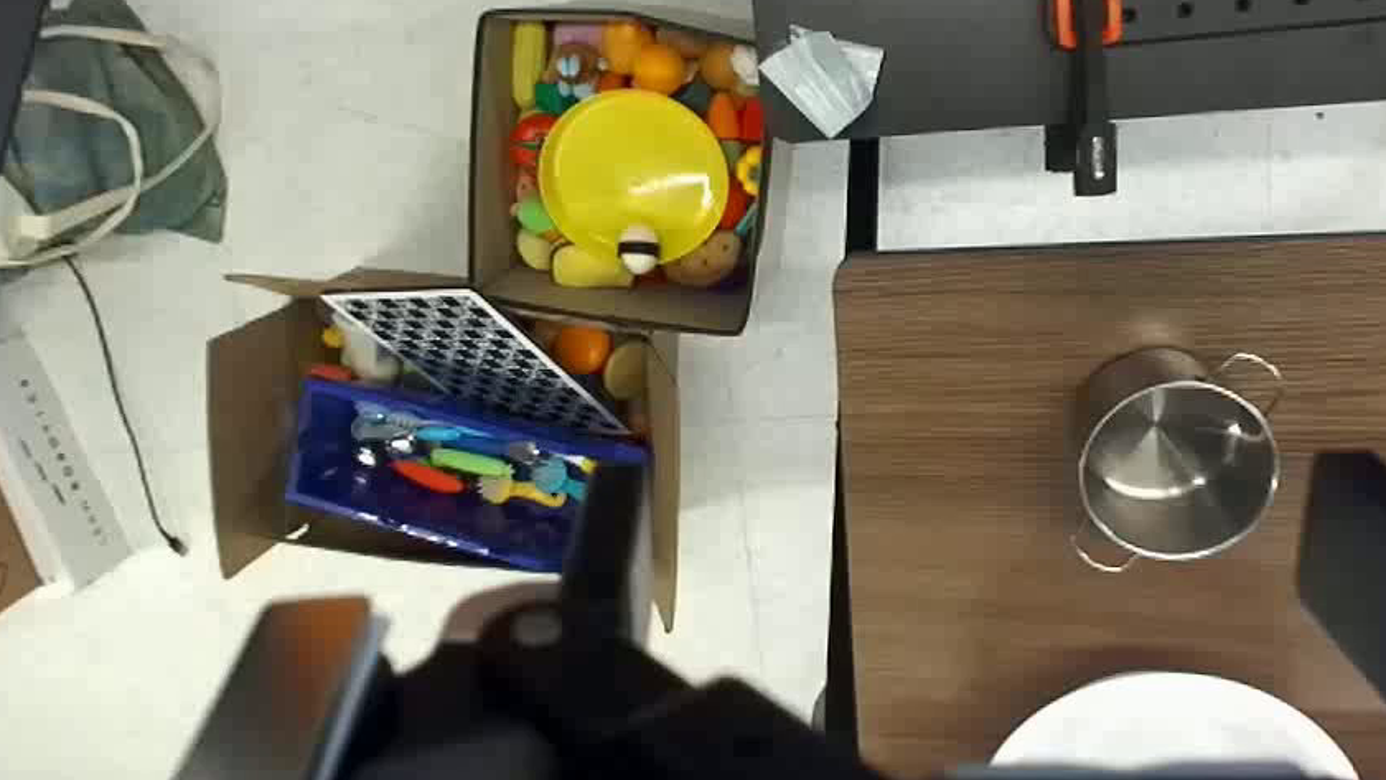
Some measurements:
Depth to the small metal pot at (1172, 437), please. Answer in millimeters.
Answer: Relative to the camera, the small metal pot at (1172, 437) sits at a depth of 670 mm.
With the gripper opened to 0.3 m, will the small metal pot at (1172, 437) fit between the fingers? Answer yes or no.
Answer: yes
